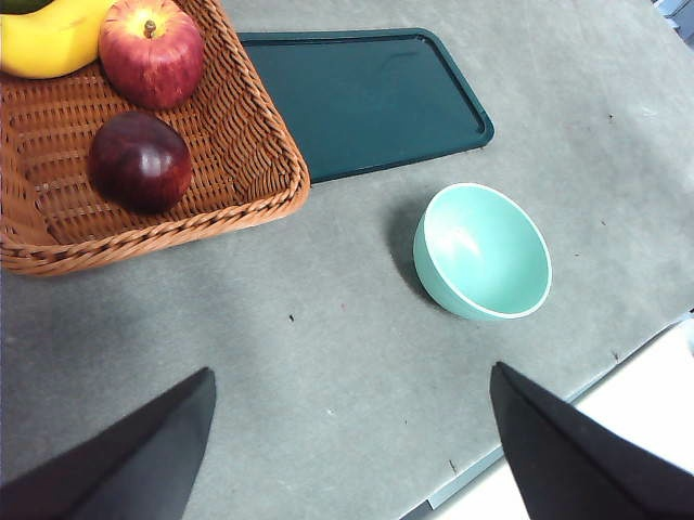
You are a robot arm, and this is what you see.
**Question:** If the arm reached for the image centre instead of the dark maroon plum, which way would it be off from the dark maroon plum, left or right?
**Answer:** right

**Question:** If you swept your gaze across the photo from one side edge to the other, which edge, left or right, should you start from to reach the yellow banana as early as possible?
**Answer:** left

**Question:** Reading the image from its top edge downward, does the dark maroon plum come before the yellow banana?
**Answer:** no

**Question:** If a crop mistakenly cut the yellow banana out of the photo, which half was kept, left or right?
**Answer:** right

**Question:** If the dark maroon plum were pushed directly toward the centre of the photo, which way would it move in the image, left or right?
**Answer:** right

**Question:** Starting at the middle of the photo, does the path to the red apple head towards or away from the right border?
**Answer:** away from

